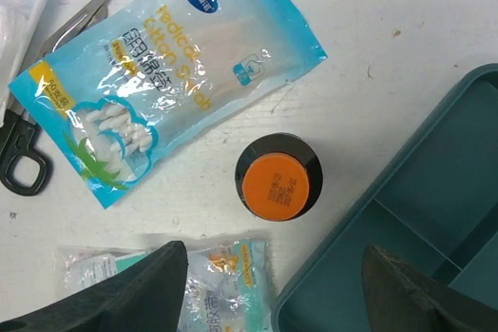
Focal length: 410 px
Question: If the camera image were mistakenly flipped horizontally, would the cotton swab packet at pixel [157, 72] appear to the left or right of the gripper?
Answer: right

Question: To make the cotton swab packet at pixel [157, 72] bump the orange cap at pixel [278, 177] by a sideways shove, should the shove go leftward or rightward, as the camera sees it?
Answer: rightward

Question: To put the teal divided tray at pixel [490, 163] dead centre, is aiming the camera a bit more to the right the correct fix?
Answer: yes

